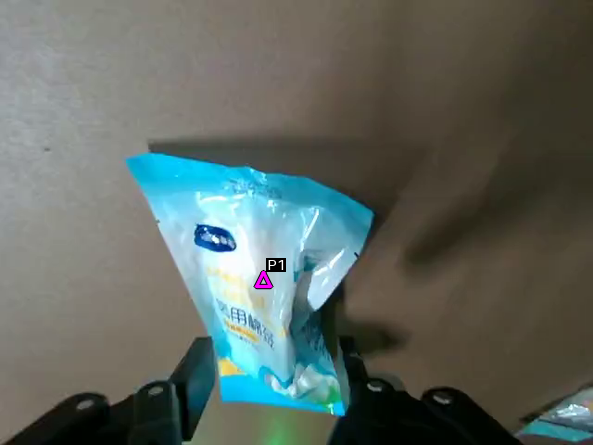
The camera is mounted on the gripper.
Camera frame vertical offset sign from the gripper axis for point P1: up
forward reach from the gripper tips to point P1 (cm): 1
